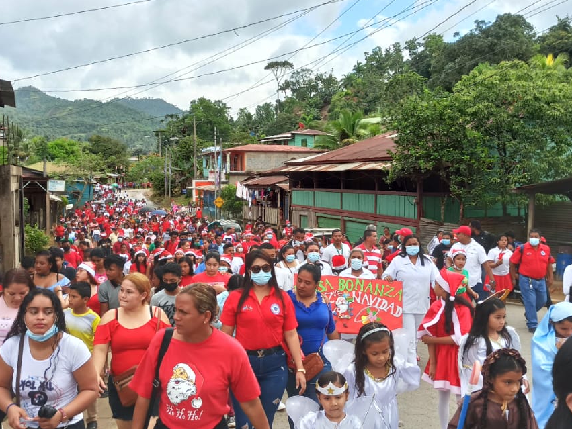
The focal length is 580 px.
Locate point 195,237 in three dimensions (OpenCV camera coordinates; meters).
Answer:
(-2.61, 0.68, 16.50)

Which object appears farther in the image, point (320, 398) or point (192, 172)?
point (192, 172)

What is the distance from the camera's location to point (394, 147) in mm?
20072

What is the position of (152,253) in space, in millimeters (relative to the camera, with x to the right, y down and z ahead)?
(-2905, 847, 12450)

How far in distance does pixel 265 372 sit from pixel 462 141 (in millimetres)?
13193

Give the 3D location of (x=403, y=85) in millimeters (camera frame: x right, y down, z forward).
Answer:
(8874, -9736, 43725)

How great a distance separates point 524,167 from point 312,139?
37.3 metres

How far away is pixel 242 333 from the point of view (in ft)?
15.6

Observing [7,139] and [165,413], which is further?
[7,139]

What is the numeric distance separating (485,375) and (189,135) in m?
76.8

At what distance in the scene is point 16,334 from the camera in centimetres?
355

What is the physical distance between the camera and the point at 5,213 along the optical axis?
14.4 meters

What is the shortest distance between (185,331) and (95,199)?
203 ft

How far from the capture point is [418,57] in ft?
182

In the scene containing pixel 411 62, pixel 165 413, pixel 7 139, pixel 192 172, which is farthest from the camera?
pixel 192 172

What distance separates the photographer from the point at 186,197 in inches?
2522

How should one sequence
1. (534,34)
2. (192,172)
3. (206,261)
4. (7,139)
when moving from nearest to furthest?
(206,261)
(7,139)
(534,34)
(192,172)

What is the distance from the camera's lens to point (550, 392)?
174 inches

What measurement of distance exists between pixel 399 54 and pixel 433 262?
63.3 m

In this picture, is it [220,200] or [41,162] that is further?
[41,162]

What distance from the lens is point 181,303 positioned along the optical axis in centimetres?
324

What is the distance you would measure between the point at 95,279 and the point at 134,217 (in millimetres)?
30025

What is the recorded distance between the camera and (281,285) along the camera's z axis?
732 centimetres
